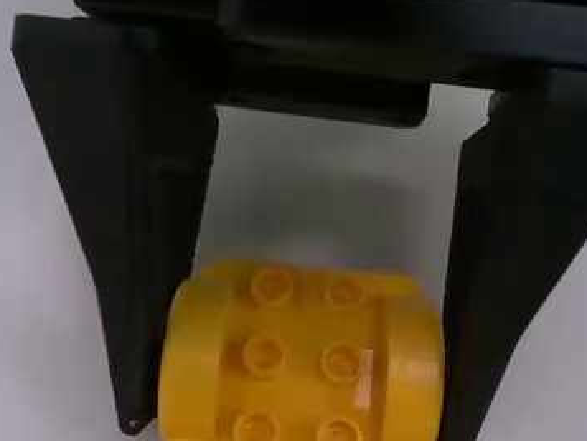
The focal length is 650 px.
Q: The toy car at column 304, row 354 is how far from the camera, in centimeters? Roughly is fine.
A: 13 cm.
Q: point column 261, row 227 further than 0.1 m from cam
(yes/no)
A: Yes.
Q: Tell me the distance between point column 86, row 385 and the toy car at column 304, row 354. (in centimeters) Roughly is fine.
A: 6 cm.
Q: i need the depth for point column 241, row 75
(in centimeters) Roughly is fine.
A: 14 cm.
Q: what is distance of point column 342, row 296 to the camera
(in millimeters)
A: 133 mm.
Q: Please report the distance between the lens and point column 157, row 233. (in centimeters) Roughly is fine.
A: 13 cm.
